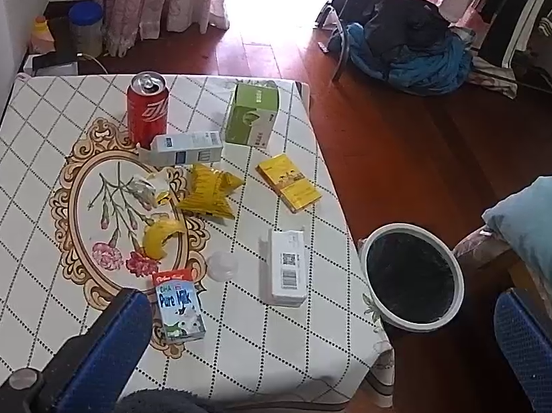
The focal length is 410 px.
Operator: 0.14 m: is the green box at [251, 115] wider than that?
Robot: No.
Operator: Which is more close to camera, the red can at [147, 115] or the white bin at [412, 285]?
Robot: The red can is nearer.
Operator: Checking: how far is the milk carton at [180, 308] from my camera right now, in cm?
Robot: I'd say 44.0 cm.
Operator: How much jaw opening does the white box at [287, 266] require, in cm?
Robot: Maybe 5.5 cm.
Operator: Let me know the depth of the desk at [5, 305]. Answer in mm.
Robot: The camera is 374 mm from the desk at [5, 305].
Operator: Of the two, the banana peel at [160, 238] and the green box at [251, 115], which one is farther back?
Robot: The green box is further.
